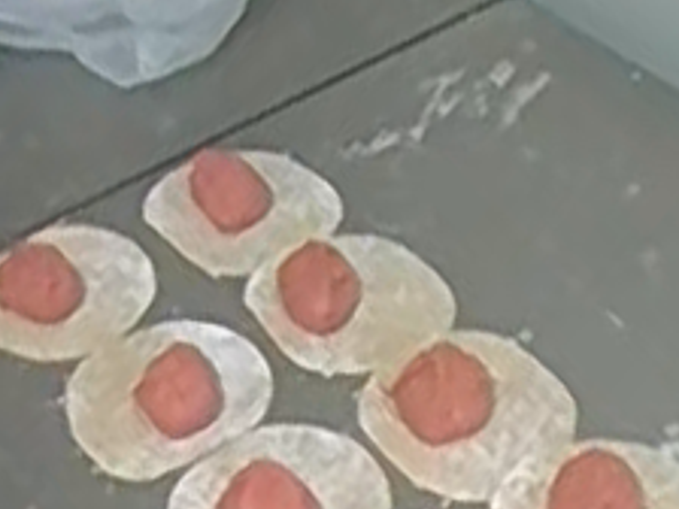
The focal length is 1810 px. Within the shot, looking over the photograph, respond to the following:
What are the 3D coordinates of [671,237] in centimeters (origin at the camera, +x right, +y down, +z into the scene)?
(14.0, -0.7, 78.2)

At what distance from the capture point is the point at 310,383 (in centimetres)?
73.4

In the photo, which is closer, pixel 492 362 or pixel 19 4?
pixel 492 362

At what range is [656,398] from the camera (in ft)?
2.355

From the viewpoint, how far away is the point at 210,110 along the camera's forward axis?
889 millimetres

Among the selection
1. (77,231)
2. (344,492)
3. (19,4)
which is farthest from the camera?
(19,4)

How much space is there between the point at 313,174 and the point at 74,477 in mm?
196

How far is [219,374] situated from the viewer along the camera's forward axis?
731 millimetres

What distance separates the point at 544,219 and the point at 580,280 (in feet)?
0.130

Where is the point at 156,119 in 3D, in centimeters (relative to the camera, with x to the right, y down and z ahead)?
(-8.9, -6.6, 87.6)

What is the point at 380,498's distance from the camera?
689 mm

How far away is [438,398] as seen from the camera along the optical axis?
716 mm

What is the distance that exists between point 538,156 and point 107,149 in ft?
0.664

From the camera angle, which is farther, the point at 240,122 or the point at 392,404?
the point at 240,122

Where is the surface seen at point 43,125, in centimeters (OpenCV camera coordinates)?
(-14.2, -6.2, 86.1)

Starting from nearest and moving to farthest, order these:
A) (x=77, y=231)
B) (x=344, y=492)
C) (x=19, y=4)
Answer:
(x=344, y=492), (x=77, y=231), (x=19, y=4)

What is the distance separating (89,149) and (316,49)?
5.18 inches

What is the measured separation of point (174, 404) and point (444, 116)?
21.6cm

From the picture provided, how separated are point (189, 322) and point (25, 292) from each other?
73 millimetres

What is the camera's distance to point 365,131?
0.842m

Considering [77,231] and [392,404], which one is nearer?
[392,404]

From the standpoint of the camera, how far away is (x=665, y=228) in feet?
2.575

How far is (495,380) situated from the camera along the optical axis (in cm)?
72.3
